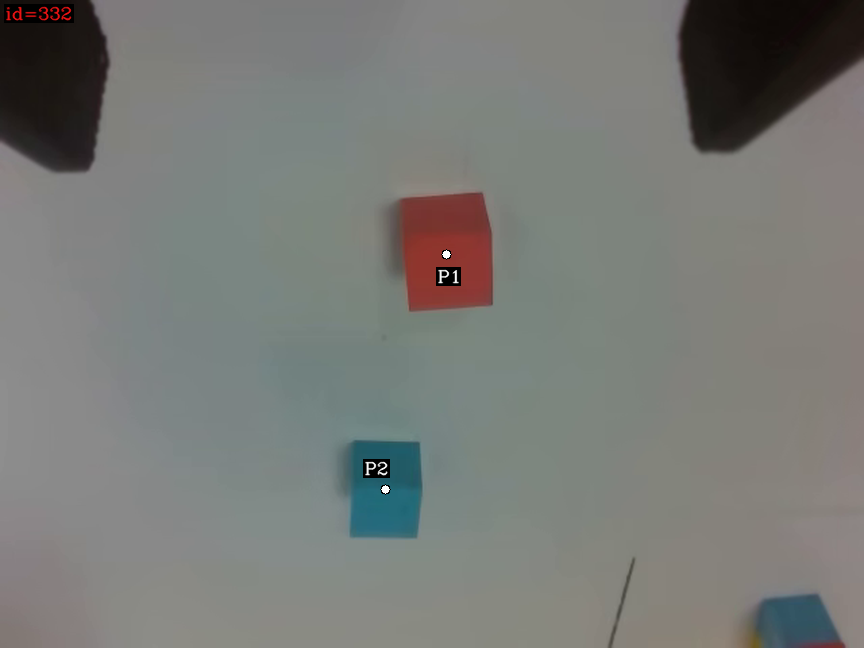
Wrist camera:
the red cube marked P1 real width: 4.0 cm.
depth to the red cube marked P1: 36.5 cm.
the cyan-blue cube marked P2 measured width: 4.1 cm.
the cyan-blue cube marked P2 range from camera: 45.7 cm.
